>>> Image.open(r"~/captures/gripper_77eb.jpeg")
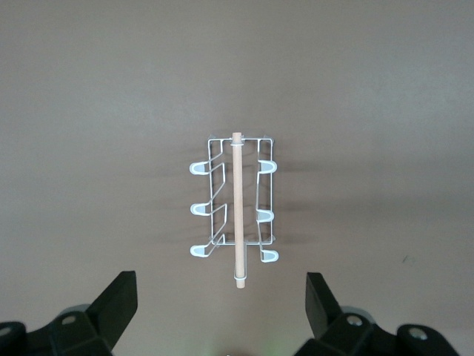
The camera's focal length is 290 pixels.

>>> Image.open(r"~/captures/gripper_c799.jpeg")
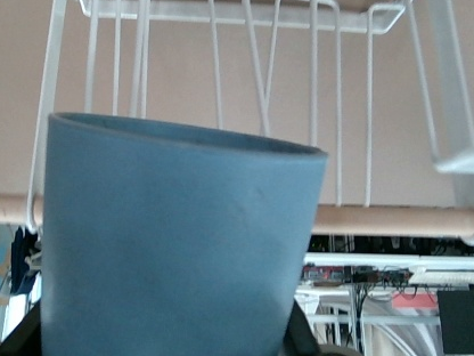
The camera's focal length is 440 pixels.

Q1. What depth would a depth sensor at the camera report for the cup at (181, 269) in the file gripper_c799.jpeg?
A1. 10 centimeters

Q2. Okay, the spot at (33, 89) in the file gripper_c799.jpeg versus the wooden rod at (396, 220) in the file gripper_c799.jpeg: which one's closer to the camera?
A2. the wooden rod at (396, 220) in the file gripper_c799.jpeg

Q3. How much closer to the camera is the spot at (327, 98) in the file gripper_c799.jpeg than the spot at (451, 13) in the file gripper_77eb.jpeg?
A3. 7 centimeters

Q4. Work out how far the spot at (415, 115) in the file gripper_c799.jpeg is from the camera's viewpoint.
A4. 52 centimeters

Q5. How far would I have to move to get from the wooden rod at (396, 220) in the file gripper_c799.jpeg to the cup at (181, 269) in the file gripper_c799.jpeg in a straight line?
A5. 15 centimeters

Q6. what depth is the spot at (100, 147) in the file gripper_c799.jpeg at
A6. 9 centimeters

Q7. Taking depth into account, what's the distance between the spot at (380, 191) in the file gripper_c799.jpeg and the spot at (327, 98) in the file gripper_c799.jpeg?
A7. 41 centimeters

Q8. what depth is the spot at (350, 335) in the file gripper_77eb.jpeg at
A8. 10 centimeters

